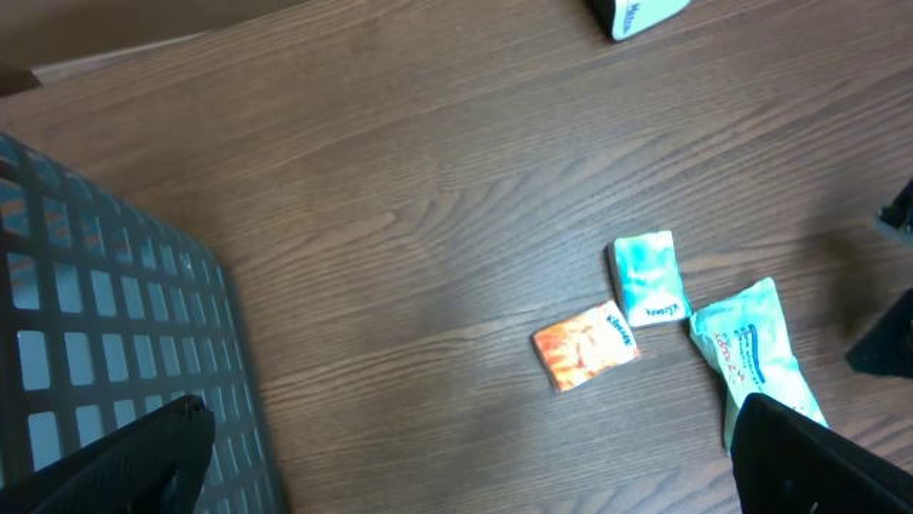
<question>The teal packet @ column 642, row 256 — how wide is it in reality in centimetres? Return JSON.</question>
<answer>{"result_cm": 5.1}</answer>
<question>I need the actual distance from the teal packet @ column 642, row 256 to the grey basket @ column 121, row 337, not the on-screen one. In centimetres, please. Return JSON.</question>
<answer>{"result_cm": 36.5}</answer>
<question>What's your best estimate of how long the teal packet @ column 642, row 256 is in centimetres? Return JSON.</question>
<answer>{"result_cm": 7.3}</answer>
